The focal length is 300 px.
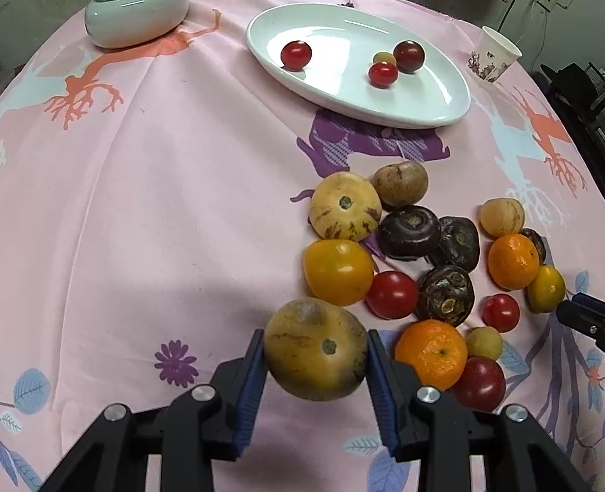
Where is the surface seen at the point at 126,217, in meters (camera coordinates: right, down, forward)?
(-0.120, -0.020, 0.181)

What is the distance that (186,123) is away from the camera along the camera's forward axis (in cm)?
22.2

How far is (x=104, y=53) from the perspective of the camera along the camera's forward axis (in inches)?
10.11

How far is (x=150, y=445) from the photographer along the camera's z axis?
0.203 ft

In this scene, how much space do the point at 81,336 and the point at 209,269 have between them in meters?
0.096

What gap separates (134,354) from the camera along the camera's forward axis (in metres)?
0.148

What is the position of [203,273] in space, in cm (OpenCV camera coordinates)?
(-6.0, 1.6, 17.7)

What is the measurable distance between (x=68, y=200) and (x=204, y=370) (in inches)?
6.30

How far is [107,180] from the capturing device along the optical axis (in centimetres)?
18.8

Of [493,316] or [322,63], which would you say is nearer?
[493,316]

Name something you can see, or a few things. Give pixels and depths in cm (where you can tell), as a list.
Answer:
- round table (142, 203): 18.7 cm
- white oval plate (413, 99): 28.7 cm
- paper cup (495, 54): 30.8 cm
- yellow-brown striped melon fruit (315, 356): 9.8 cm
- pale green lidded jar (137, 6)

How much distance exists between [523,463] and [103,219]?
0.240m

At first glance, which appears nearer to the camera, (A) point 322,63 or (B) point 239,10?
(A) point 322,63

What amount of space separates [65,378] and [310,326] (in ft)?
0.522

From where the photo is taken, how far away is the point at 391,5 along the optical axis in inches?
16.58

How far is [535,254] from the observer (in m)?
0.190

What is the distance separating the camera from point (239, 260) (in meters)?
0.185

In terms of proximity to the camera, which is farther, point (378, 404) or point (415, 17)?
point (415, 17)
